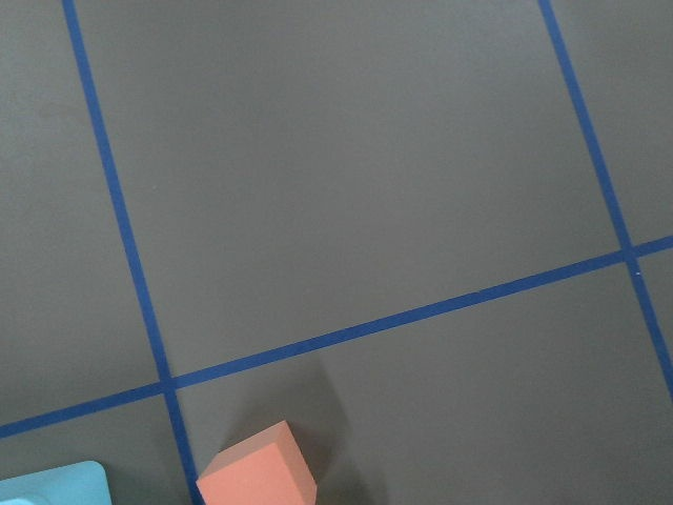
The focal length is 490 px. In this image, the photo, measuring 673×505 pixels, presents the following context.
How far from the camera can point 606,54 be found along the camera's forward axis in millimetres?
421

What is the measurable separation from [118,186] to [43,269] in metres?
0.09

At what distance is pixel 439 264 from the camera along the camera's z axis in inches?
16.09

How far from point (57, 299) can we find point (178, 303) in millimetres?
101

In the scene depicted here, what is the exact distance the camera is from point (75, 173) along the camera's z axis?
414 millimetres

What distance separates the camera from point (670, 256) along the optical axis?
0.41m

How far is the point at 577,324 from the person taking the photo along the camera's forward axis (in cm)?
40.5

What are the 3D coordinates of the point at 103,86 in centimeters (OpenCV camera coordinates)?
(-20.0, -14.4, 41.9)

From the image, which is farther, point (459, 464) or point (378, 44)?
point (378, 44)

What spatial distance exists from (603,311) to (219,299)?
320mm

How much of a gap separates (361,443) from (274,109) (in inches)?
11.33

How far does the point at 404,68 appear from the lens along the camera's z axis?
42.0 centimetres

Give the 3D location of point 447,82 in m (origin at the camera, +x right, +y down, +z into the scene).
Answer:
(0.095, -0.148, 0.419)

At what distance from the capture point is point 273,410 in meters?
0.40

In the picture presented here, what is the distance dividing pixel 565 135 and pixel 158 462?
0.44 metres

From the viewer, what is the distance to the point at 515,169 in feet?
1.36

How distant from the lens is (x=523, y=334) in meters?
0.41

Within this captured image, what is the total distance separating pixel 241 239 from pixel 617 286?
12.52 inches

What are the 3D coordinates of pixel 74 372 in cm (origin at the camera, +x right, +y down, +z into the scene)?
(-21.7, 9.8, 40.3)
